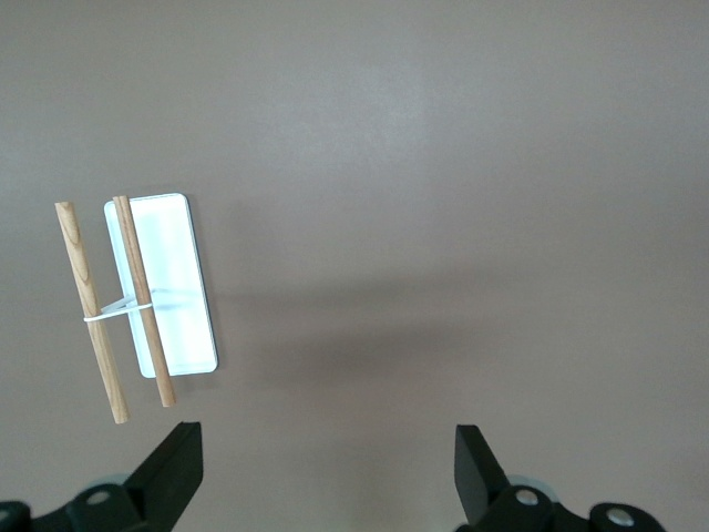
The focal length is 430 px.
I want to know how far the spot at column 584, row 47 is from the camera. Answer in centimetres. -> roughly 49.8 centimetres
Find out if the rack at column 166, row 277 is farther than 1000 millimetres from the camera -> no
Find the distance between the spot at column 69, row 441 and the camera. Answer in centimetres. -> roughly 61.4 centimetres
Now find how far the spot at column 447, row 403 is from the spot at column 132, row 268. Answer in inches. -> roughly 16.8 inches
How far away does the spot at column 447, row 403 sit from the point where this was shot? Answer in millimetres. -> roughly 586 millimetres
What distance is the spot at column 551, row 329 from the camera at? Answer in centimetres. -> roughly 56.2 centimetres
